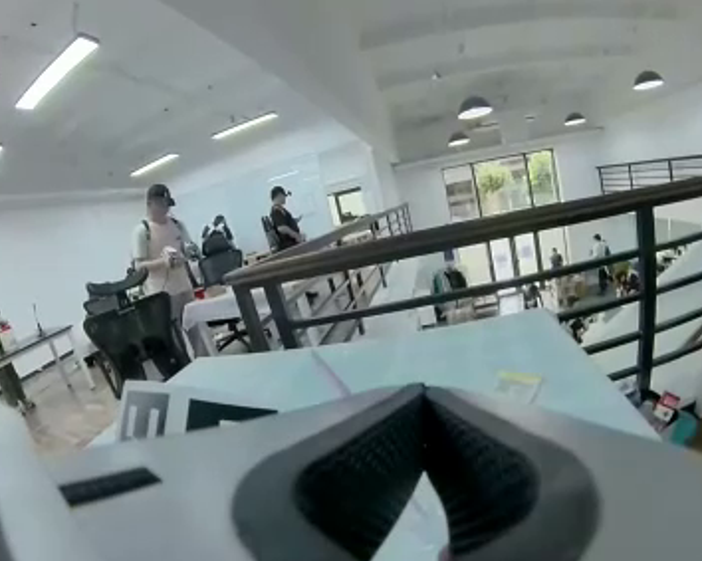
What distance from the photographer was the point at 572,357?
1.614 feet

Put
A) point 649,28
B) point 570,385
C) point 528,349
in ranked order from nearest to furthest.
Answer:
1. point 570,385
2. point 528,349
3. point 649,28

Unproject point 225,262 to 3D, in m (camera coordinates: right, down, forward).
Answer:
(-1.303, -0.166, 3.138)

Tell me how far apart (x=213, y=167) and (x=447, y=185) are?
4.521m

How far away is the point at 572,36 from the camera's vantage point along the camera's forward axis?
3.070 metres

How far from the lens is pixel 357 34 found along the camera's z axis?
11.053ft

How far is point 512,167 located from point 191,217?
6408 millimetres

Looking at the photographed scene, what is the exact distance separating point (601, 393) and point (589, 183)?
6504 millimetres

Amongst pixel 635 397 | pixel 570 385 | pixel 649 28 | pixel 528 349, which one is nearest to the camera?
pixel 570 385

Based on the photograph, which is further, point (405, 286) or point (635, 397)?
point (405, 286)

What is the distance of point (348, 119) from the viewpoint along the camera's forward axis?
3.044 m

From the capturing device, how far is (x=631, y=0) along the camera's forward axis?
1933mm

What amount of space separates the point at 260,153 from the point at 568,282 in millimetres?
7472

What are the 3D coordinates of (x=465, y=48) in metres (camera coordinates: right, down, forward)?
(1.608, -3.660, 3.646)

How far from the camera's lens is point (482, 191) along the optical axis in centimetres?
549.0

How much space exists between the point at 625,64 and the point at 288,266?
22.778ft

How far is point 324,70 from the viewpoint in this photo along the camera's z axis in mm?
2153

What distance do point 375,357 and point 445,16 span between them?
447.4 cm

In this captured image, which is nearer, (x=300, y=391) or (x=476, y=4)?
(x=300, y=391)

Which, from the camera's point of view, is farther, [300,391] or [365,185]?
[365,185]

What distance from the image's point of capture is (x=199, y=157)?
17.253 ft

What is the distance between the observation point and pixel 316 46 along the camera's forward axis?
6.665ft

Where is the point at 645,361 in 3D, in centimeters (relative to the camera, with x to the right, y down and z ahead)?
(108.4, 35.7, 78.5)
